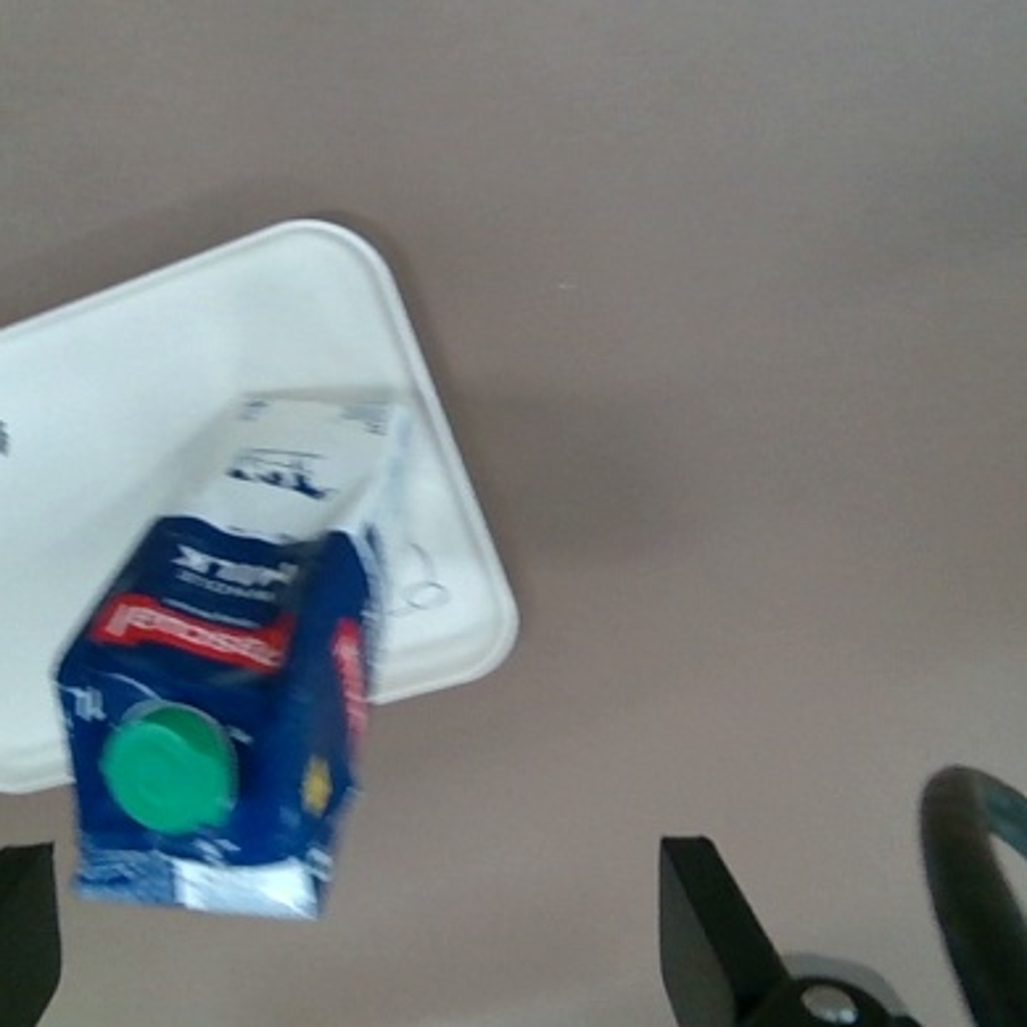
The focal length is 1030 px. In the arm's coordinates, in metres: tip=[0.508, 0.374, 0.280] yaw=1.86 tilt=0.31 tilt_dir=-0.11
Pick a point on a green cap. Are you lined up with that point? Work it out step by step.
Green cap: at (170, 769)
Where the gripper would land: (478, 362)
Error right in the picture ≈ -0.059 m
Error up in the picture ≈ -0.039 m
Picture right, in the arm's axes = (cos(yaw), sin(yaw)) = (cos(1.86), sin(1.86)) = (-0.285, 0.958)
Picture up, in the arm's axes = (-sin(yaw), cos(yaw)) = (-0.958, -0.285)
Move = error right × picture right + error up × picture up = -0.059 × (-0.285, 0.958) + (-0.039) × (-0.958, -0.285) = (0.054, -0.045) m
New position = tip + move = (0.508, 0.374) + (0.054, -0.045) = (0.562, 0.329) m
Length of the move = √(0.054² + (-0.045)²) = 0.070 m
Lined up (within 0.02 m)? 0.070 ≥ 0.02, so no
